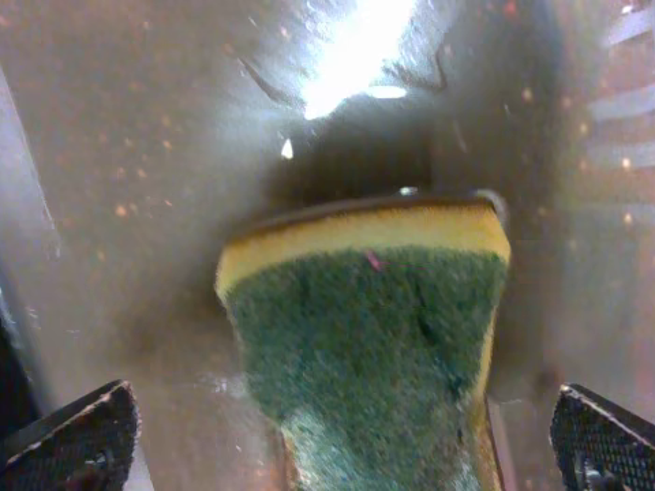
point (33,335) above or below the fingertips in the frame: Above.
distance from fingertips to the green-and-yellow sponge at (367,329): 2 centimetres.
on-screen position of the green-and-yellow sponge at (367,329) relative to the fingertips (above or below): Above.
